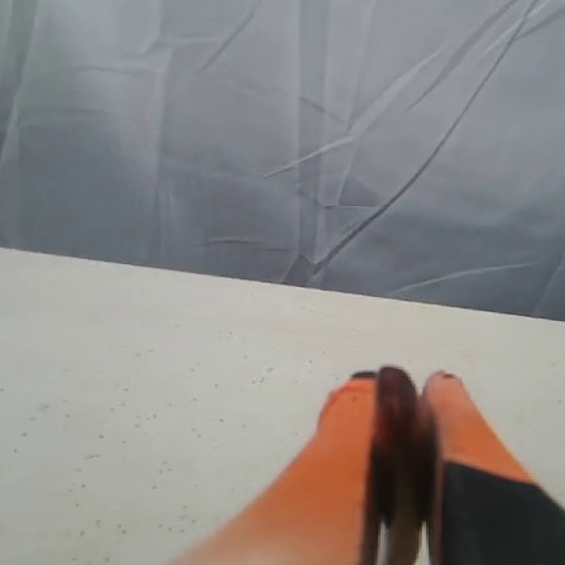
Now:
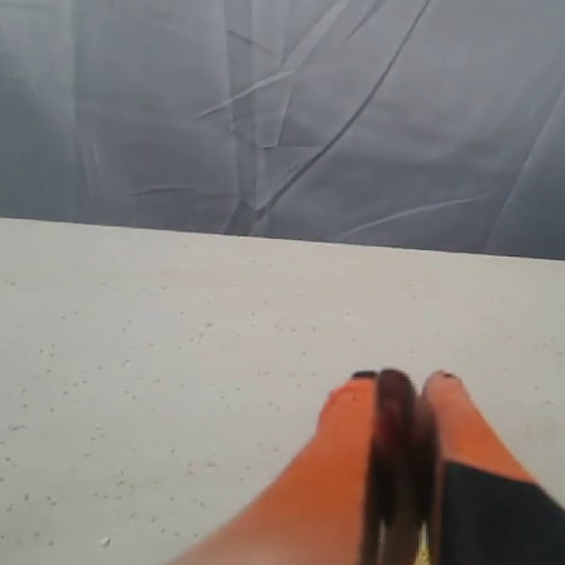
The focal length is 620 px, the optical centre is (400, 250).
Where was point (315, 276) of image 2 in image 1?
[370, 329]
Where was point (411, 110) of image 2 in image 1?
[467, 176]
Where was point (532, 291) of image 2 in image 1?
out of view
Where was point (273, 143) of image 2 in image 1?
[335, 202]
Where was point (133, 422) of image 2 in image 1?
[197, 459]
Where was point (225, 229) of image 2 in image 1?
[283, 280]
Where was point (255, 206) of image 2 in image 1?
[313, 261]
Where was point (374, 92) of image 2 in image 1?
[433, 158]
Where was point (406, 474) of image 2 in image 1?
on the gripper
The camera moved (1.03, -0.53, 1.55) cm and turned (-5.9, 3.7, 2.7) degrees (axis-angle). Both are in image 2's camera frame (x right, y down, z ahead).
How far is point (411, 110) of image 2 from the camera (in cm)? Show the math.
Same point in image 1: (467, 176)
Lens distortion: small
Corrected for the turn = (467, 176) rotated by (5.9, -3.7, -2.7) degrees = (422, 109)
Disparity in x = 422 − 411 = 11 px
Pixels from centre = 422 − 400 = 22 px
Depth = (focal length × move right − pixels from centre × move ahead) ÷ disparity = (620 × 1.03 − 22 × 1.55) ÷ 11 = (638.6 − 34.1) ÷ 11 = 604.5 ÷ 11 = 55.0 cm
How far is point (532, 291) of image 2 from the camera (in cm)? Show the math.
Same point in image 1: out of view, so can't triangulate
Estimated depth ≈ 49.3 cm
